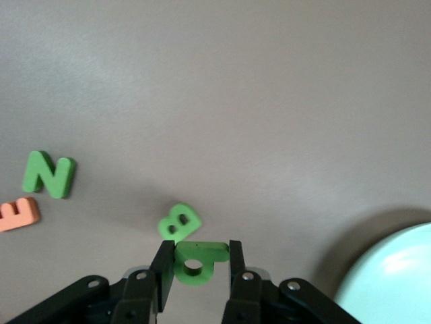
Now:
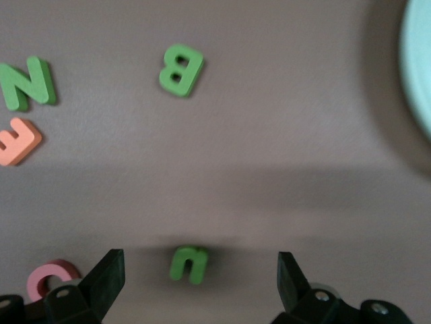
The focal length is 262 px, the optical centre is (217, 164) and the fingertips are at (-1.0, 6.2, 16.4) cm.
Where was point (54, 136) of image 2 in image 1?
[50, 220]
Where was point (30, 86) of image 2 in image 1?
[51, 180]
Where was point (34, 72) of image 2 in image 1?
[60, 171]
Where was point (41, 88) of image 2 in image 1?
[59, 185]
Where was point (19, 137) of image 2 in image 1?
[18, 214]
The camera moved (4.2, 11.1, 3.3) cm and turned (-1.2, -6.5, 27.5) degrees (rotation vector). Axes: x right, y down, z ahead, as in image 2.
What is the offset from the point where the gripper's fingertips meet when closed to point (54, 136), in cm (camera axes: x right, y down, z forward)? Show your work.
In image 1: (50, 220)
Lens distortion: small
Without the rotation = (50, 220) rotated by (1.2, 6.5, -27.5) degrees = (129, 271)
Parallax in y = 271 - 136 = 135 px
Pixels from centre = 271 - 164 = 107 px
Depth = (focal length × move down - pixels from centre × move ahead) / parallax = (262 × 11.1 - 107 × 3.3) / 135 = (2908.2 - 353.1) / 135 = 2555.1 / 135 = 18.9 cm
Right of the camera = (x - centre x) × depth / focal length = (54 - 217) × 18.9 / 262 = -11.8 cm
Down from the camera = (y - centre y) × depth / focal length = (136 - 164) × 18.9 / 262 = -2.0 cm
Offset = (right, down, depth) - fingertips = (-11.8, -2.0, 18.9) - (-1.0, 6.2, 16.4) = (-10.8, -8.2, 2.5) cm
Between the fingers? no
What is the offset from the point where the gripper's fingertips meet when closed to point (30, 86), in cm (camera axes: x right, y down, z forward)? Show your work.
In image 1: (51, 180)
Lens distortion: small
Without the rotation = (51, 180) rotated by (1.2, 6.5, -27.5) degrees = (112, 237)
Parallax in y = 237 - 86 = 151 px
Pixels from centre = 237 - 164 = 73 px
Depth = (focal length × move down - pixels from centre × move ahead) / parallax = (262 × 11.1 - 73 × 3.3) / 151 = (2908.2 - 240.9) / 151 = 2667.3 / 151 = 17.7 cm
Right of the camera ≈ -12.8 cm
Down from the camera ≈ -5.3 cm
Offset = (right, down, depth) - fingertips = (-12.8, -5.3, 17.7) - (-1.0, 6.2, 16.4) = (-11.8, -11.5, 1.3) cm
Between the fingers? no
